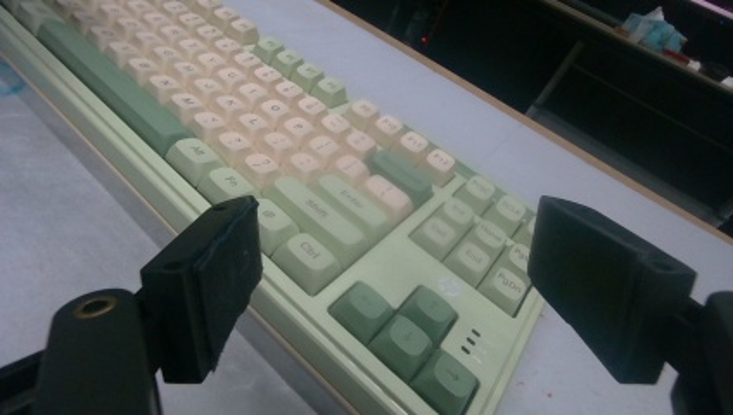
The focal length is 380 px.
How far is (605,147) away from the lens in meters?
1.439

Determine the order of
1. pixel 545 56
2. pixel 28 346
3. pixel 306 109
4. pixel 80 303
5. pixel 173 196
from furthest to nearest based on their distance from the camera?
pixel 545 56
pixel 306 109
pixel 173 196
pixel 28 346
pixel 80 303

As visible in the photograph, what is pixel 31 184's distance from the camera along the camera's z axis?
0.519ft

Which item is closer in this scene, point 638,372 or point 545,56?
point 638,372

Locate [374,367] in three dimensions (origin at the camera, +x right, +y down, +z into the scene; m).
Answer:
(0.003, 0.054, 0.126)

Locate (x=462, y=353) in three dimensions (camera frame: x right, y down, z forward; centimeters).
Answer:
(3.6, 5.5, 14.0)

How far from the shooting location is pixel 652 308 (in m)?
0.068

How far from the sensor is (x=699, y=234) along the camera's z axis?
36.3cm

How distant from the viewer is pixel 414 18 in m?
1.672

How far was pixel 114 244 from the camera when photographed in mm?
151

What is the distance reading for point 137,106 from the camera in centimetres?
17.4

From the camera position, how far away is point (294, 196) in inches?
6.41

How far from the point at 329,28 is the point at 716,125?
1449mm

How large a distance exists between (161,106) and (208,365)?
6.12 inches

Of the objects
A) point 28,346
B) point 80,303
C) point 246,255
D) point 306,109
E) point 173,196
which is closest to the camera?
point 80,303

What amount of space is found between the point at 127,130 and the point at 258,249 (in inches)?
4.67

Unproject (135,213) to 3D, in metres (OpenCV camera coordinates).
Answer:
(-0.102, 0.003, 0.165)

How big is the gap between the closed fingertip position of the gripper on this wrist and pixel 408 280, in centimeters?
5.2

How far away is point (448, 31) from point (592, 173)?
58.06 inches

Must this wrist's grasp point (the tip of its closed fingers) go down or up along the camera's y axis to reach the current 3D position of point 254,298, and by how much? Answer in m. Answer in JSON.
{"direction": "down", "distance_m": 0.028}

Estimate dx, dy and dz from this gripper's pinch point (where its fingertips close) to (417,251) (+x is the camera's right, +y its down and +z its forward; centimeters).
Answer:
(1.5, 1.4, 5.8)

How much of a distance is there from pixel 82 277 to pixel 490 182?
0.626 ft

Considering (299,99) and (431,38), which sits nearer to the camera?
(299,99)

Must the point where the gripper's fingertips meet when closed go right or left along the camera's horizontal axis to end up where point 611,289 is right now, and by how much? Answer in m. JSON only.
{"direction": "right", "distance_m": 0.041}

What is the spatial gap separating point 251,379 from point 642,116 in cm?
163.2

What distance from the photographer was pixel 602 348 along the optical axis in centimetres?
7.7

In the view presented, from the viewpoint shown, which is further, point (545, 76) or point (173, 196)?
point (545, 76)
